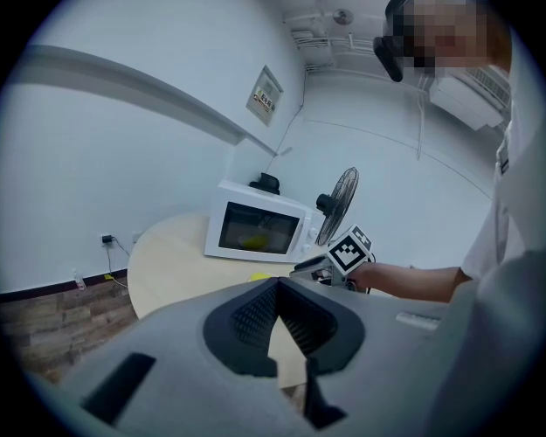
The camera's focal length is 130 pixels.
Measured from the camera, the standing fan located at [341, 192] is 1128 mm away.
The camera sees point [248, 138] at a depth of 1309 mm.
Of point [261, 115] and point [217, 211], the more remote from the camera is point [261, 115].
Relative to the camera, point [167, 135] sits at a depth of 722 mm.
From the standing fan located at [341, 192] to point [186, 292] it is 1276 mm.
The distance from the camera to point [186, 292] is 278 mm.
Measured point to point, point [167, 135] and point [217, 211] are 905 mm apart.
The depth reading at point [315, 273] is 279 mm.
